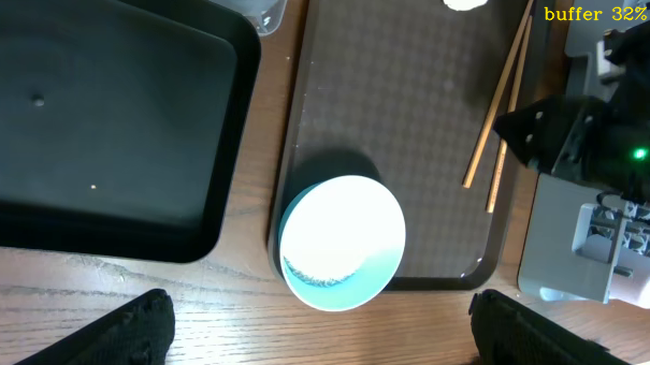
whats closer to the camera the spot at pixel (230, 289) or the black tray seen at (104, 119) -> The black tray seen at (104, 119) is closer.
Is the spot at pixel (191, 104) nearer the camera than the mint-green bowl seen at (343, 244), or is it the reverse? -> Going with the spot at pixel (191, 104).
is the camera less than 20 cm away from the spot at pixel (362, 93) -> no
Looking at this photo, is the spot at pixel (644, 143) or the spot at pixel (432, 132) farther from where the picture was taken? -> The spot at pixel (432, 132), it's more distant.
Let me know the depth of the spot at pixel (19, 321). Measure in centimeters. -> It's about 24.7 cm away.
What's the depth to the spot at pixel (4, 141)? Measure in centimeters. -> Close to 23.1 cm.
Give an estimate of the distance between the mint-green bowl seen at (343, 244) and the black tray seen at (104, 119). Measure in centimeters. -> About 22.4 cm.
